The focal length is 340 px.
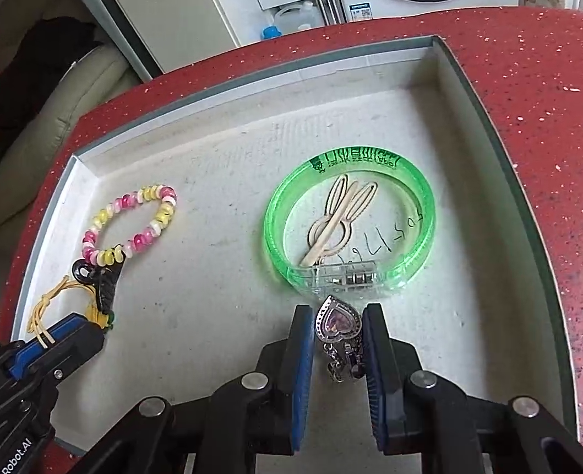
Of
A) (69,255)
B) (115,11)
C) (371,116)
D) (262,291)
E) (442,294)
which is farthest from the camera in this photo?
(115,11)

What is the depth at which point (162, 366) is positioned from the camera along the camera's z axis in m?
0.15

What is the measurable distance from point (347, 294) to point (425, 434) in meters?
0.07

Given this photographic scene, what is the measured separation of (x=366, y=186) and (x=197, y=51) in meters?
0.87

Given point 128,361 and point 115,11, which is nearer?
point 128,361

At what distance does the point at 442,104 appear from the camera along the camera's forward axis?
0.17 m

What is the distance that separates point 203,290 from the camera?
0.16m

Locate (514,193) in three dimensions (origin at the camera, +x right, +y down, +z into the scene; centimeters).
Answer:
(7.9, -1.6, 10.1)

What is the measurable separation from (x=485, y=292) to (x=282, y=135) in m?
0.14

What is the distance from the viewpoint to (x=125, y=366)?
0.525ft

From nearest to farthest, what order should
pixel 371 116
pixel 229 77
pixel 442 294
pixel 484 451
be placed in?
pixel 484 451 → pixel 442 294 → pixel 371 116 → pixel 229 77

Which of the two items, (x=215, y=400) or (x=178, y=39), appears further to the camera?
(x=178, y=39)

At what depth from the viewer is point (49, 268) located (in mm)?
208

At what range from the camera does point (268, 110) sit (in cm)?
20.6

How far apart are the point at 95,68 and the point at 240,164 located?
877mm

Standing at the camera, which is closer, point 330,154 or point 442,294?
point 442,294

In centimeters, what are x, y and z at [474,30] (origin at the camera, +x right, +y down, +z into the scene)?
(13.8, -16.4, 20.1)

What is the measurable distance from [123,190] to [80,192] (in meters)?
0.05

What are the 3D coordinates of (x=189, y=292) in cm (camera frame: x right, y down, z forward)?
(-5.3, 2.8, 16.7)

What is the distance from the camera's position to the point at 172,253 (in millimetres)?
185

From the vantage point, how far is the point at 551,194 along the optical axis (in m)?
0.12

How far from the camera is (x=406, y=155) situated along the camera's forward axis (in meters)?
0.16

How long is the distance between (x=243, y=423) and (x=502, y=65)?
0.792 feet
